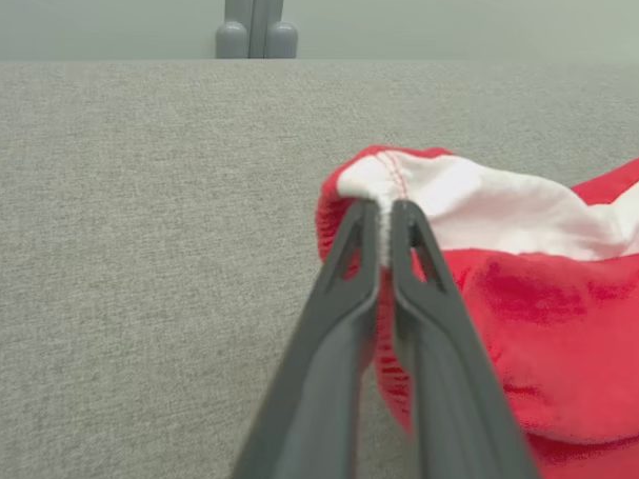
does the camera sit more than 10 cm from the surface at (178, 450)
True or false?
true
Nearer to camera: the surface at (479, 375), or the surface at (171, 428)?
The surface at (479, 375), I think.
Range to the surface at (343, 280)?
Around 9 cm.
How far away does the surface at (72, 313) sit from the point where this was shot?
Depth: 21 cm.
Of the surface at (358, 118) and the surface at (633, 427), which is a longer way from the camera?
The surface at (358, 118).
